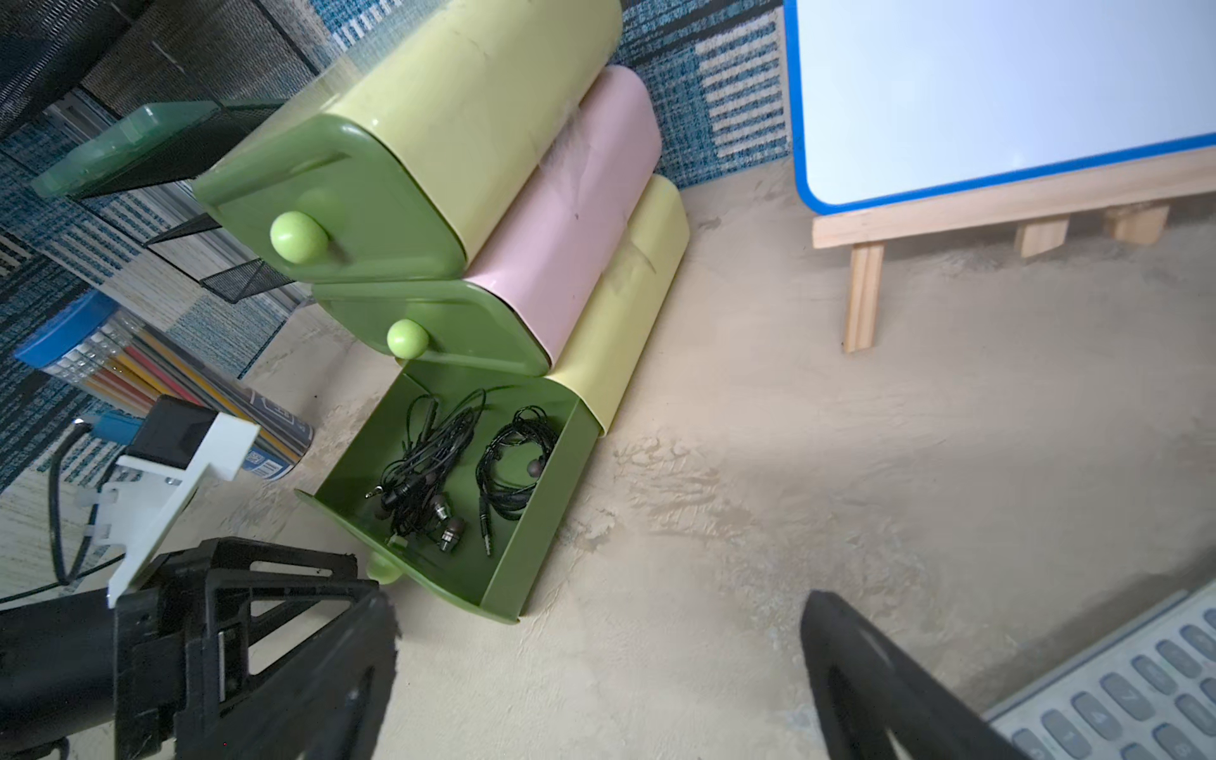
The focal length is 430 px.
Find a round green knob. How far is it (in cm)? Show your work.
Position in the image: (297, 235)
Opposite edges: (280, 255), (315, 220)
Span in pixels = √((315 − 280)² + (255 − 220)²) = 49 px
Real span ≈ 2.4 cm
Distance from the camera = focal length × real span ÷ span in pixels = 430 × 2.4 ÷ 49 = 21.1 cm
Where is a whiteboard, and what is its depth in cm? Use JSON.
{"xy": [947, 96], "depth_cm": 18.8}
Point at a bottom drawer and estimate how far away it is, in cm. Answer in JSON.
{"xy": [458, 571], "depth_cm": 29.8}
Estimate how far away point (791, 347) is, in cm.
29.2
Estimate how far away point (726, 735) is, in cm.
19.1
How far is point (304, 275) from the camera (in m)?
0.281
